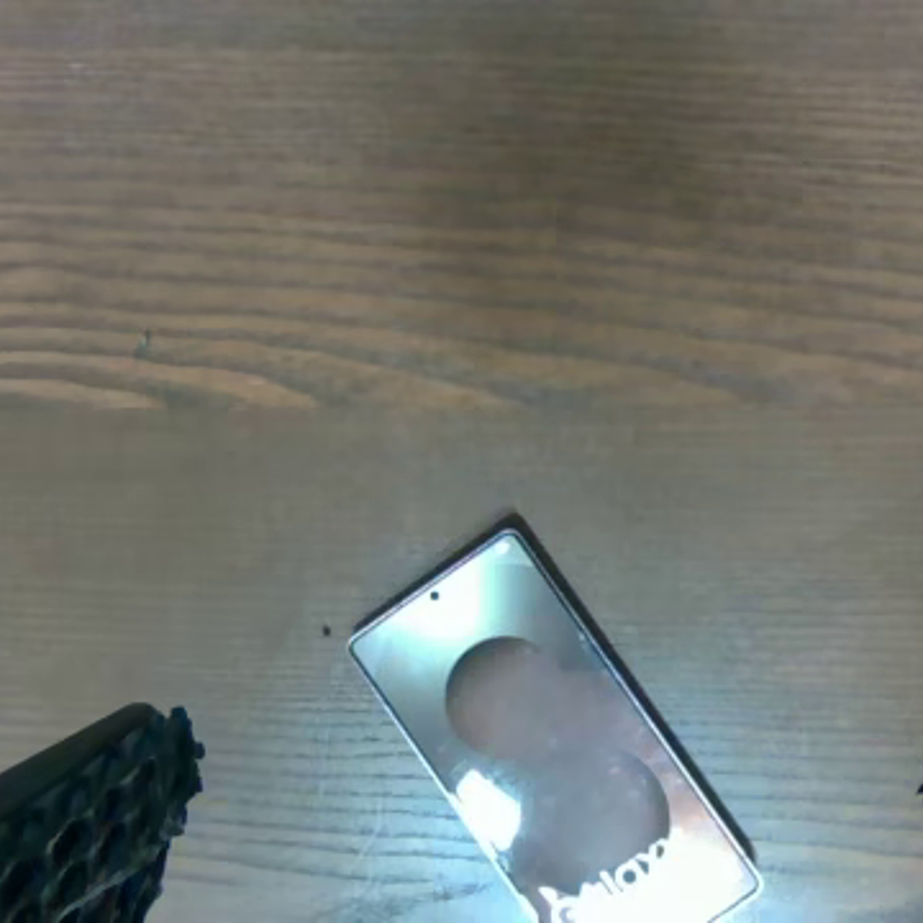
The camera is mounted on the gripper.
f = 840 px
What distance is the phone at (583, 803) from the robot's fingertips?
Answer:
I estimate 23.0 centimeters.
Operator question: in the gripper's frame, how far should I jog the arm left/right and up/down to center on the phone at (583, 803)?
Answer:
You'd move 0.8 centimeters to the right and 17.5 centimeters down.
